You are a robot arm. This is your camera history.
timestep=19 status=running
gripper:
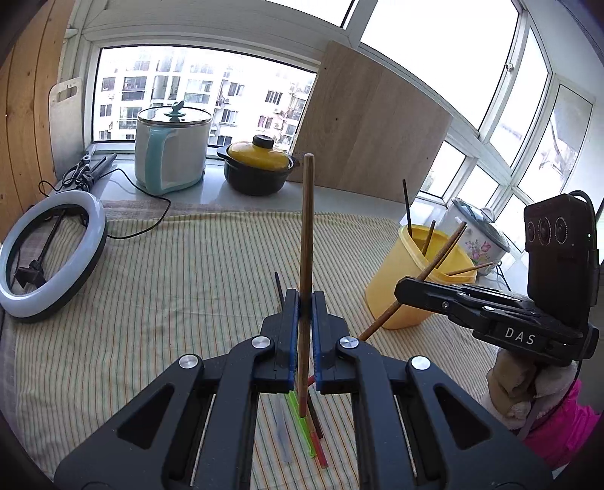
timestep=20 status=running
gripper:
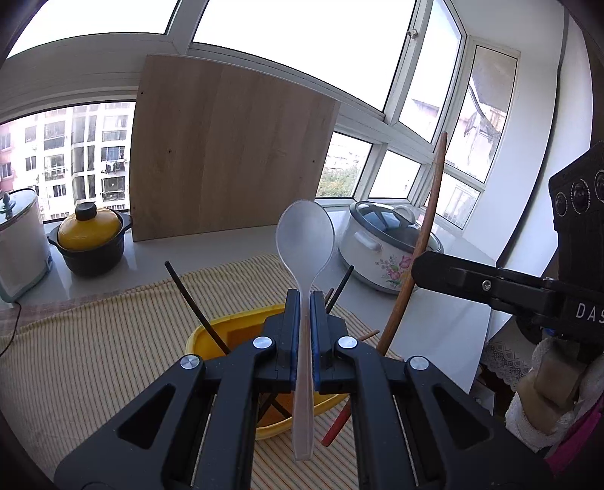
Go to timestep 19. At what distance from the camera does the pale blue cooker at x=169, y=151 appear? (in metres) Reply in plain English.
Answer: 0.350 m from the camera.
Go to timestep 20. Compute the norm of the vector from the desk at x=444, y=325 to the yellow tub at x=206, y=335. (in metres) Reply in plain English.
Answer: Around 0.577 m.
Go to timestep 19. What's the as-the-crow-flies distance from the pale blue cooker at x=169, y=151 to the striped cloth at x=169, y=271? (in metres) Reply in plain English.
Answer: Around 0.219 m, point to point.
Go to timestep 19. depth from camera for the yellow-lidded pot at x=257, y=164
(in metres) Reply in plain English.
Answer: Depth: 0.467 m.
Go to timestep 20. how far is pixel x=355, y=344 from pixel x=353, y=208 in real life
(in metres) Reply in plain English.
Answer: About 0.519 m.
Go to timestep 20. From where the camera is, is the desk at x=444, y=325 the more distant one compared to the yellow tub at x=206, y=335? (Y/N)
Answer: Y.
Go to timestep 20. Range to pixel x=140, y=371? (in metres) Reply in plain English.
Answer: It's roughly 0.218 m from the lens.
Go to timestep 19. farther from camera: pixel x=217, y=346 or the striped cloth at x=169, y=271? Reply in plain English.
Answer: The more distant is the striped cloth at x=169, y=271.
